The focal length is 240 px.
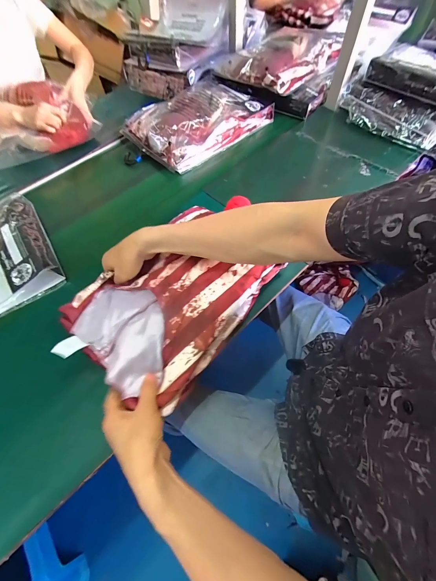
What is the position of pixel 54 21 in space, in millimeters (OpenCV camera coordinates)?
(-548, -904, 816)

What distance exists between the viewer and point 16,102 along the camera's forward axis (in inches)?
29.00

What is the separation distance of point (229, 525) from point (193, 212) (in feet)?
1.715

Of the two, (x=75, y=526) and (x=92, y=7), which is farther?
(x=92, y=7)

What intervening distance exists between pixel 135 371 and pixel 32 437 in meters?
0.249

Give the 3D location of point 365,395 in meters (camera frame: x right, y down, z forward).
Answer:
(0.179, 0.127, 0.295)

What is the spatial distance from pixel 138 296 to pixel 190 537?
30.8 centimetres

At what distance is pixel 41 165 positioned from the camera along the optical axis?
31.37 inches

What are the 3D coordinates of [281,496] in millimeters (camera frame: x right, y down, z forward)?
(122, 394, 466)

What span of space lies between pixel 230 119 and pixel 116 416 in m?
0.829

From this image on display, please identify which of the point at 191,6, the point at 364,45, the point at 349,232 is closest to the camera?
the point at 349,232

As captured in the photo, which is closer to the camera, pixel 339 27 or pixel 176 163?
pixel 176 163

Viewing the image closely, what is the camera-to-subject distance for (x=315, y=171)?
66.3 cm

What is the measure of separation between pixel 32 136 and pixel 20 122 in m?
0.038

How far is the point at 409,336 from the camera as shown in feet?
0.694

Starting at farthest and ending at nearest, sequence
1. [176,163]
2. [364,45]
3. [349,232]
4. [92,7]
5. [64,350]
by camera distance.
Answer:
[92,7], [364,45], [176,163], [64,350], [349,232]

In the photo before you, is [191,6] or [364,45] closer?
[191,6]

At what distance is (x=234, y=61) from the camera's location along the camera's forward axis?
81.8 cm

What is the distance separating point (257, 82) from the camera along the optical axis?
76.7cm

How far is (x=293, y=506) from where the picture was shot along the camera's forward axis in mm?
461

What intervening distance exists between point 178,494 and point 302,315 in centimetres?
50.1

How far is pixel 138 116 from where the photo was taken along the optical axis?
78.3cm

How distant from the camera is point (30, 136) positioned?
749mm
